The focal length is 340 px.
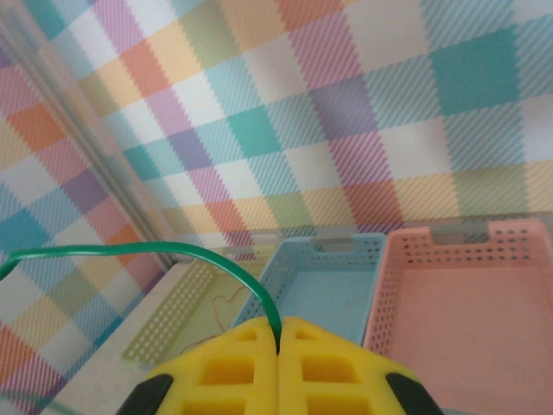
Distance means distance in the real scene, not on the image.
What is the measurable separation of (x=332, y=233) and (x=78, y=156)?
0.646 m

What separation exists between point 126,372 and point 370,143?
2.070 ft

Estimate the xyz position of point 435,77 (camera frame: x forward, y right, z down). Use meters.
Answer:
(0.438, 0.212, -0.171)

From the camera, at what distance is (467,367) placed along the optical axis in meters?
0.419

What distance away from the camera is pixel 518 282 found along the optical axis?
486mm

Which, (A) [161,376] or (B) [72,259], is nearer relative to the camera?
(A) [161,376]

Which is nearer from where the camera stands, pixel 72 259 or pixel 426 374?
pixel 426 374

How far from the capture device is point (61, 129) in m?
0.808

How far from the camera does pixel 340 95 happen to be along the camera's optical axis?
507 millimetres

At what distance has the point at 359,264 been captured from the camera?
24.52 inches

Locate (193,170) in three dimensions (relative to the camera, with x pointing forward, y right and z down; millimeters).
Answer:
(753, -174, -84)

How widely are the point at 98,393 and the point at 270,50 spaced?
0.702 meters

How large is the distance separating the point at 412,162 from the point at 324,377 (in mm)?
502

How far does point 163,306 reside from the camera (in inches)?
26.53

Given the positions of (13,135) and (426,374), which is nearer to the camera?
(426,374)

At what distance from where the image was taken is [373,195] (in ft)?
1.920

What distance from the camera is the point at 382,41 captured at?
0.440 meters

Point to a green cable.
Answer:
(174,250)
